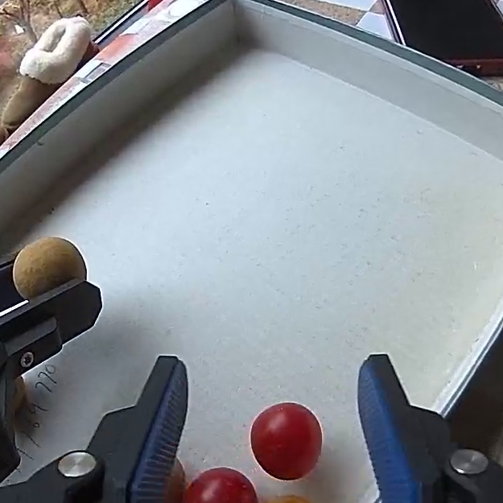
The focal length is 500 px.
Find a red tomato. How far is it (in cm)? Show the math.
Location: (284, 431)
Opposite edges: (250, 441), (321, 441)
Span in pixels = 321 - 250 = 71 px
Physical span ≈ 2.1 cm
Depth = focal length · physical span / span in pixels = 500 · 2.1 / 71 = 14.8 cm
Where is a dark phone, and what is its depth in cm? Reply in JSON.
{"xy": [441, 10], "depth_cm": 26.9}
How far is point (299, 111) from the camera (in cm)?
24.1
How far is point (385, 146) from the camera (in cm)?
22.3
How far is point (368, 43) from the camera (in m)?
0.223
